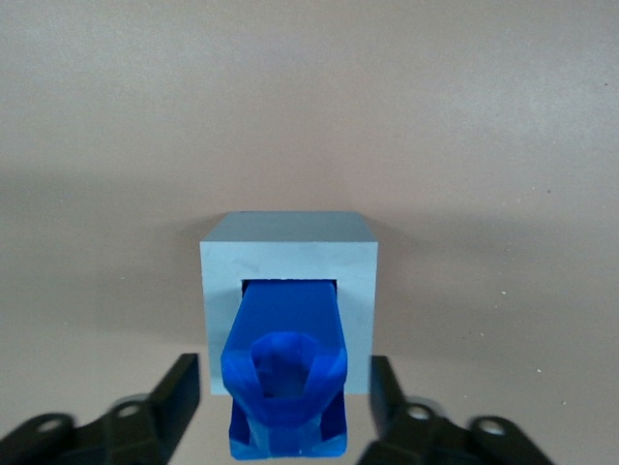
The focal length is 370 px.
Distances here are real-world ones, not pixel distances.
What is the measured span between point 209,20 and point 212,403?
0.919 feet

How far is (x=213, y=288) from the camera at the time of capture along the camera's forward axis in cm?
19.0

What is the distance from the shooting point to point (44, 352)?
284 mm

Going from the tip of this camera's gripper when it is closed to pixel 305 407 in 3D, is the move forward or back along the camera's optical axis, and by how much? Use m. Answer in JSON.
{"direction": "back", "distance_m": 0.029}

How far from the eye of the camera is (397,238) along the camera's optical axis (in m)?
0.270

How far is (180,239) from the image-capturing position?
265 mm

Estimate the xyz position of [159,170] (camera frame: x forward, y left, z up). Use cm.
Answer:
(25.3, 10.5, 4.3)

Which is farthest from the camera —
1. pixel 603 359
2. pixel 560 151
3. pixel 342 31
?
pixel 603 359

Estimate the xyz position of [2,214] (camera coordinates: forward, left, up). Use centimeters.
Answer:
(25.7, 21.7, 1.3)

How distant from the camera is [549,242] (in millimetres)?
274

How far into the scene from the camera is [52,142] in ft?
0.808

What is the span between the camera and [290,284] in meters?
0.189

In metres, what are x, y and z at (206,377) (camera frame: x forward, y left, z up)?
(0.294, 0.085, -0.114)

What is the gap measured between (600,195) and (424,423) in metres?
0.259

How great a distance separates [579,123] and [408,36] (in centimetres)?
13.3

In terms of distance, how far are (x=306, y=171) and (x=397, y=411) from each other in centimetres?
18.0

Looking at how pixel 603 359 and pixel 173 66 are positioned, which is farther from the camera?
pixel 603 359

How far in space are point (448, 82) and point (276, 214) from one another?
14.4 centimetres

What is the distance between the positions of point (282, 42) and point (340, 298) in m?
0.164

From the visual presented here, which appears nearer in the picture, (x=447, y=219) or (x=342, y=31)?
(x=342, y=31)

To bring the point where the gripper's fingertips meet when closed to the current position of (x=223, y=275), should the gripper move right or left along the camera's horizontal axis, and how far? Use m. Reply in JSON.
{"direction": "left", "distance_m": 0.036}

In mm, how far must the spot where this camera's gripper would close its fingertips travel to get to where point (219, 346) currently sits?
61

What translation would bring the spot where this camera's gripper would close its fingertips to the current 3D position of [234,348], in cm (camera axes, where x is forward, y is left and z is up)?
(-2.3, 1.8, 1.2)

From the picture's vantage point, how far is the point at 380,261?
0.898 feet

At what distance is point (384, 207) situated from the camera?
0.264 m

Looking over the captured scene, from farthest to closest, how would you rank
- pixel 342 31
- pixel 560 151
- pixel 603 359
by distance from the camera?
pixel 603 359
pixel 560 151
pixel 342 31

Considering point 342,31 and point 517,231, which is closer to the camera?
point 342,31
